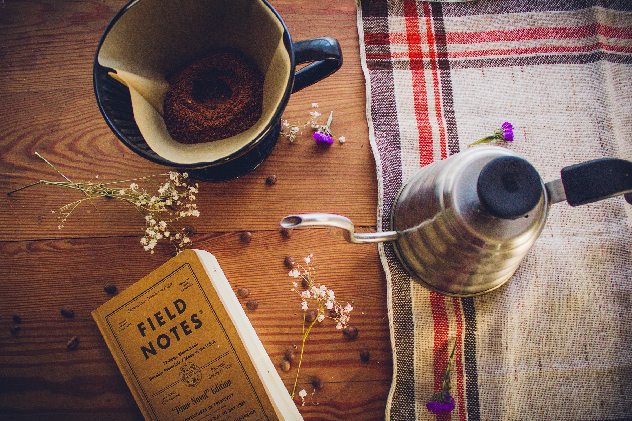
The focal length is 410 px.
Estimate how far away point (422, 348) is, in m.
0.314
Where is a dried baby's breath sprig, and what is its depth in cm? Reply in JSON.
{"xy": [142, 201], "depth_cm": 31.4}
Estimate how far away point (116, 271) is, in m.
0.333
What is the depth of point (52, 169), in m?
0.341
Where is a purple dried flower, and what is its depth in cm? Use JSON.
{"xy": [444, 395], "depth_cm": 30.4}
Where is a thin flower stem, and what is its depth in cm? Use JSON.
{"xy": [302, 350], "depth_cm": 32.1}
